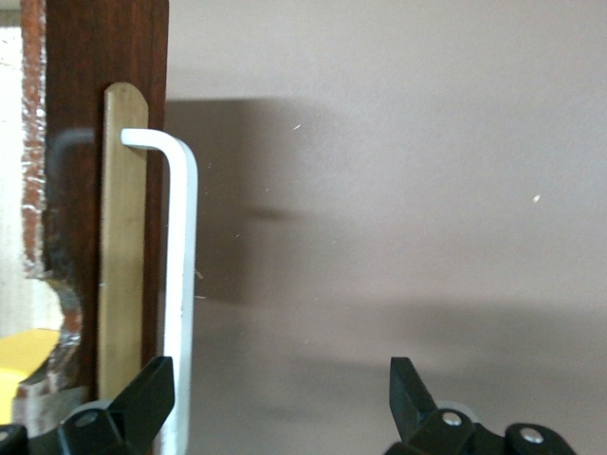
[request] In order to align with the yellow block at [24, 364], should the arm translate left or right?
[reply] To grasp the yellow block at [24, 364], the jaws have to slide left.
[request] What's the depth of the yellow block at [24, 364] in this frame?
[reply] From the lens, the yellow block at [24, 364] is about 16.6 cm away.
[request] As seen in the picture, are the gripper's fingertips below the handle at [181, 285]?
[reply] Yes.
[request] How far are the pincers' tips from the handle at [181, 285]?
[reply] The handle at [181, 285] lies roughly 5.9 cm from the fingertips.
